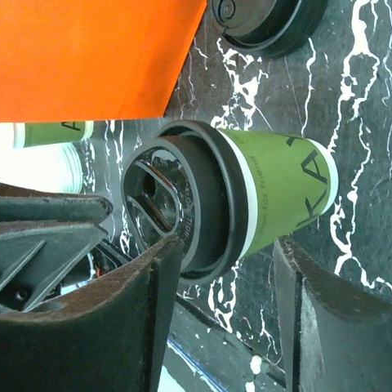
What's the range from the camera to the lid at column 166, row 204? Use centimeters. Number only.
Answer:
19.3
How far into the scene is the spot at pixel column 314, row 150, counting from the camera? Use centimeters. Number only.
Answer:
22.6
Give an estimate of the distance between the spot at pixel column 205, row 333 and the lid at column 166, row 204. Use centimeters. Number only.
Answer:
26.6
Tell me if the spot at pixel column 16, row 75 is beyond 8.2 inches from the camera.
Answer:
yes
